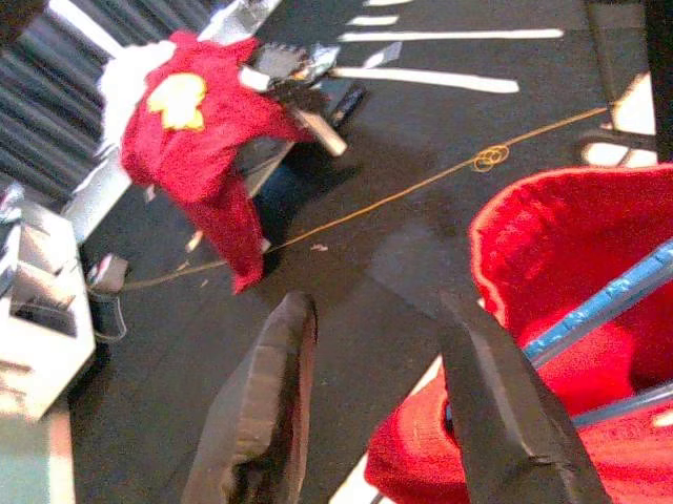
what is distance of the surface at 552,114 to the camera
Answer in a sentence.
The z-distance from the camera to the surface at 552,114 is 104.8 centimetres.
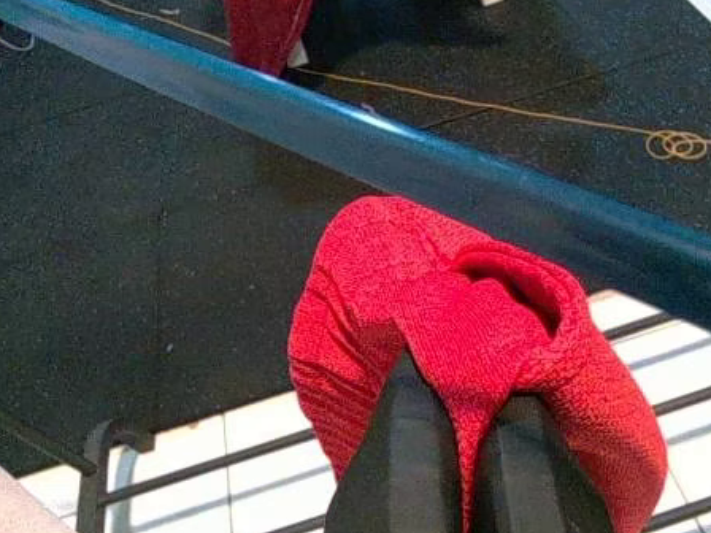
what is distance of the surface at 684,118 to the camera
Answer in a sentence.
The z-distance from the camera to the surface at 684,118 is 102.2 centimetres.
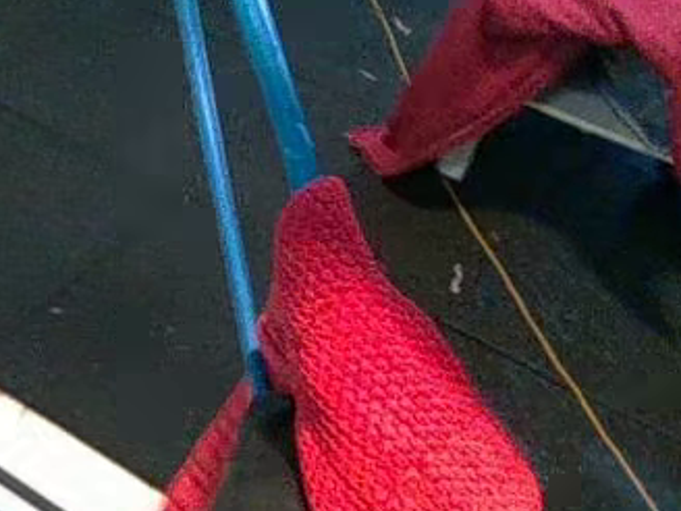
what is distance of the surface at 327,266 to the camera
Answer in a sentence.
The z-distance from the camera to the surface at 327,266 is 7.4 centimetres.
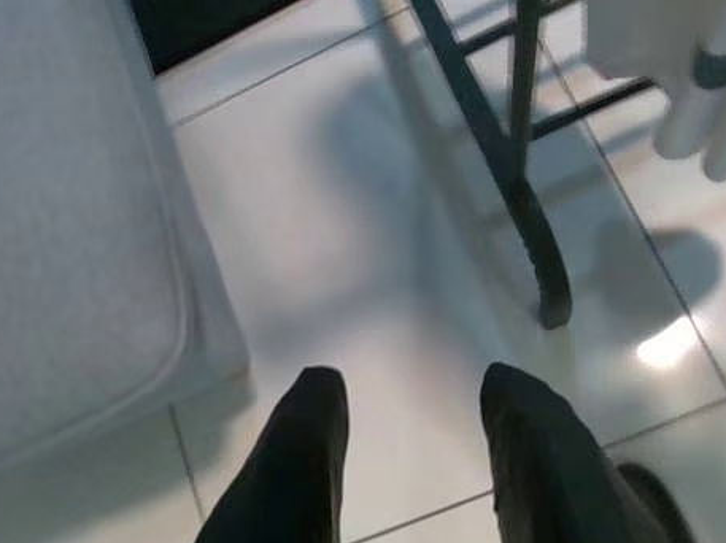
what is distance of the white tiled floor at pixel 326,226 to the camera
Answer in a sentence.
The z-distance from the camera to the white tiled floor at pixel 326,226 is 73.5 centimetres.
